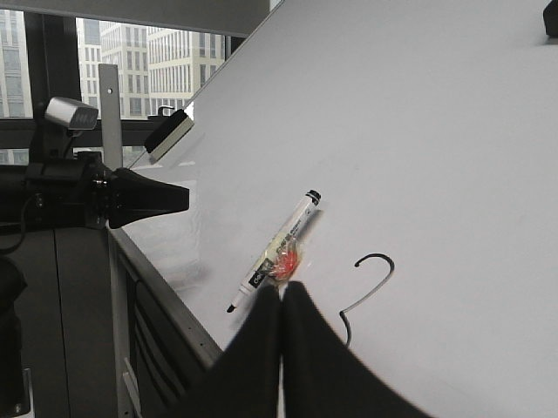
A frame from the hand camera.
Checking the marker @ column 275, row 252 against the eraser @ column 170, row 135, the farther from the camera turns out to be the eraser.
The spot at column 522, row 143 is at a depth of 32.2 cm.
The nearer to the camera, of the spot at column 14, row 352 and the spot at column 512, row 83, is the spot at column 512, row 83.
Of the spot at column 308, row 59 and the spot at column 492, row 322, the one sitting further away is the spot at column 308, row 59.
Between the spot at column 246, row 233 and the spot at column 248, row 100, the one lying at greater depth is the spot at column 248, row 100.
